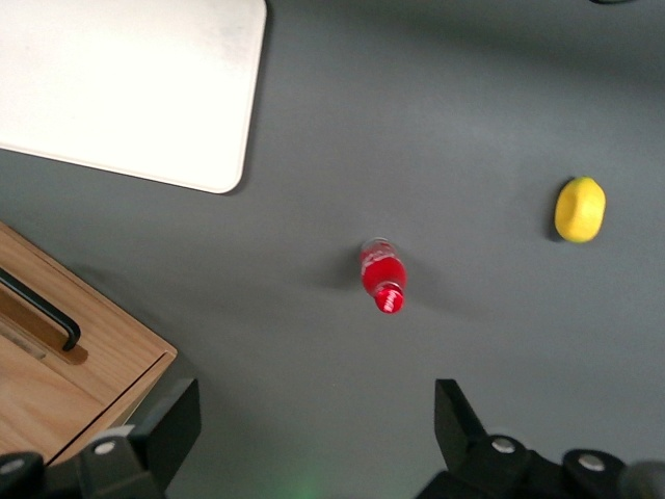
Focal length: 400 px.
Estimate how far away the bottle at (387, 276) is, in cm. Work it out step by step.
Actual span ≈ 4.9 cm
Edge pixels: (362, 276), (405, 276)
Span in pixels = 405 - 362 = 43 px
Distance from the camera = focal length · actual span / span in pixels = 400 · 4.9 / 43 = 45.6 cm
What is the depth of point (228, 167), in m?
0.56
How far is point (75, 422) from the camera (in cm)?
41.4
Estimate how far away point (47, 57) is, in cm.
53.6
